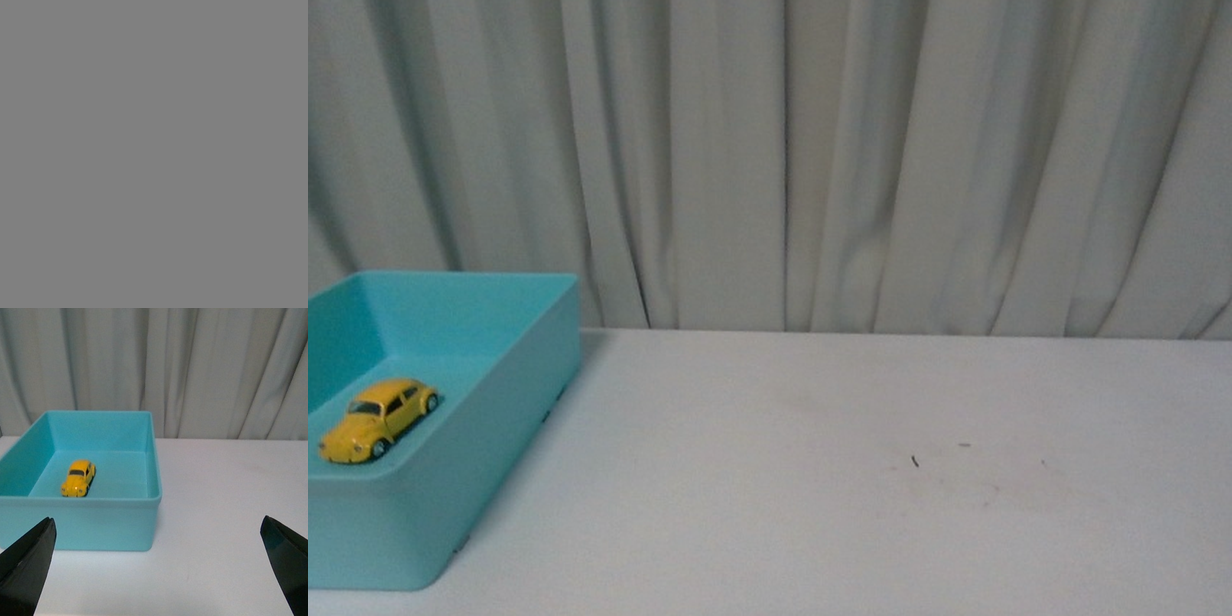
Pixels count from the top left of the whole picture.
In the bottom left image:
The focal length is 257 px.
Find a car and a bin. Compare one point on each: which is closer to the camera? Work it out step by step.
Car: at (78, 477), depth ≈ 46.0 cm
Bin: at (87, 527), depth ≈ 34.2 cm
Comparison: 34.2 < 46.0
Closer: bin
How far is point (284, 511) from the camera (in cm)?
48.2
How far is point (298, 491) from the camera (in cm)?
53.3
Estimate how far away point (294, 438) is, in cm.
64.4
